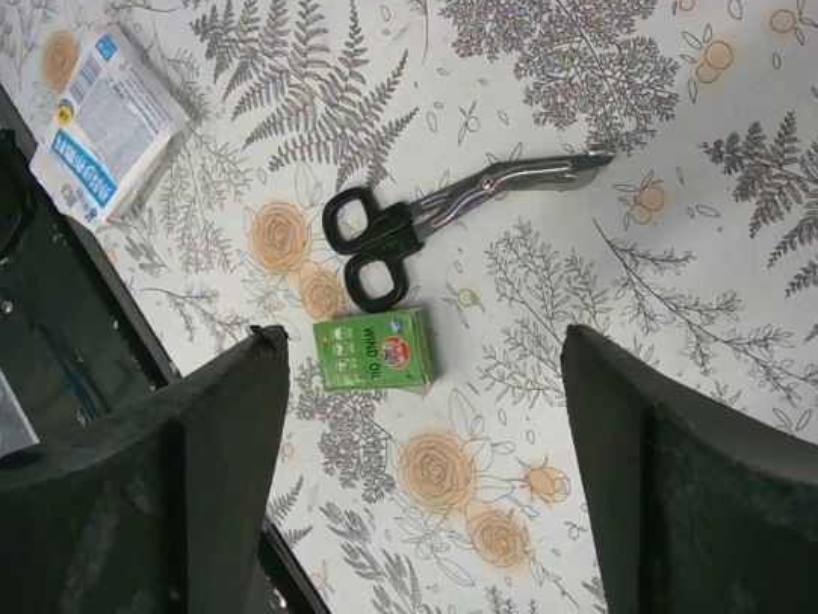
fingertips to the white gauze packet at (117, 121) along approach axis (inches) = 8.8
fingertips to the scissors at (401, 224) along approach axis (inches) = 5.2
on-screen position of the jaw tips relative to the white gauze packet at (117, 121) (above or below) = below
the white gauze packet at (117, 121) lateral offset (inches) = left by 7.1
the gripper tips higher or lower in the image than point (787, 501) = higher
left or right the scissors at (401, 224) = left
